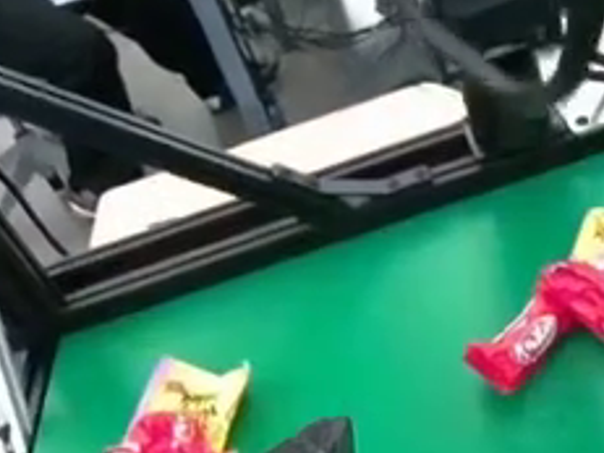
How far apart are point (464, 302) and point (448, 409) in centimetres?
8.4

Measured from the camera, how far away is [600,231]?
18.94 inches

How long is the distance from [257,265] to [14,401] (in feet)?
0.579

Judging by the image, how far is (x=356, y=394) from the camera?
47.9 centimetres

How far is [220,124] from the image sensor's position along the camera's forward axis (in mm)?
2447

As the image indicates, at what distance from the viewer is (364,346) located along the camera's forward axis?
0.506m

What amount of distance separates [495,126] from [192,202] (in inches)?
10.12

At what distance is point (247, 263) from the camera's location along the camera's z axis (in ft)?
2.009

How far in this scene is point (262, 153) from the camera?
0.741 metres

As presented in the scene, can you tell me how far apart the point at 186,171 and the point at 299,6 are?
2.617m

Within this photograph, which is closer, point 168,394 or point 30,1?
point 168,394

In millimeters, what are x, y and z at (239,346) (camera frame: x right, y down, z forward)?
(-38, 77, 551)

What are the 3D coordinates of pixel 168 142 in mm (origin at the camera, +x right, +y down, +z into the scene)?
(-80, -51, 569)

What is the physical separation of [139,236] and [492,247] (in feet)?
0.908

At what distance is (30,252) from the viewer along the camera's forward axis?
0.627 meters

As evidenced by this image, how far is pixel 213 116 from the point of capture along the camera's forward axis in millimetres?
2504

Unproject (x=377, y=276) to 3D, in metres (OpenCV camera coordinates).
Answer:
(0.051, 0.033, 0.558)

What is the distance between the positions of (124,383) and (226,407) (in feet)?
0.342

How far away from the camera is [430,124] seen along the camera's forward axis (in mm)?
670
